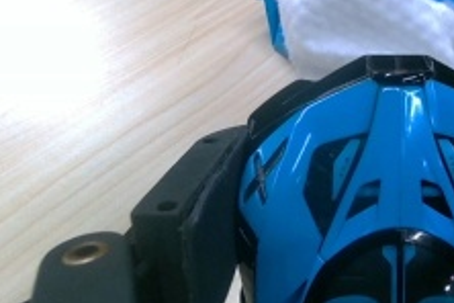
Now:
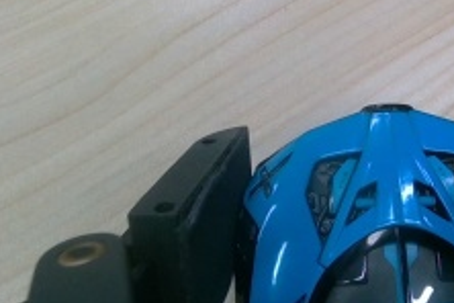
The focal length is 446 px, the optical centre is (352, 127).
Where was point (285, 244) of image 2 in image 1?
moved
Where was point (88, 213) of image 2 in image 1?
out of view
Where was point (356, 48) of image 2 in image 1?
hidden
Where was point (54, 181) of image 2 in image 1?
out of view
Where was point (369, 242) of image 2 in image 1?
moved
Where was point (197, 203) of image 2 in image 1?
on the gripper
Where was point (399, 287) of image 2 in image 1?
moved
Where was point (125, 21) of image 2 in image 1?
out of view
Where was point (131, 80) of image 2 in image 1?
out of view
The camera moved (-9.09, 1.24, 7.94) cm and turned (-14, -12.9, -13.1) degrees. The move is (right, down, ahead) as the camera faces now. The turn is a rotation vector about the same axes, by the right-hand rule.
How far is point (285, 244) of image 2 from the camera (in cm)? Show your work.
Match in image 1: it moved, so can't triangulate
Depth ≈ 7.5 cm
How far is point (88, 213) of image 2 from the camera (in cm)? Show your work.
Match in image 1: out of view, so can't triangulate
Depth ≈ 11.8 cm
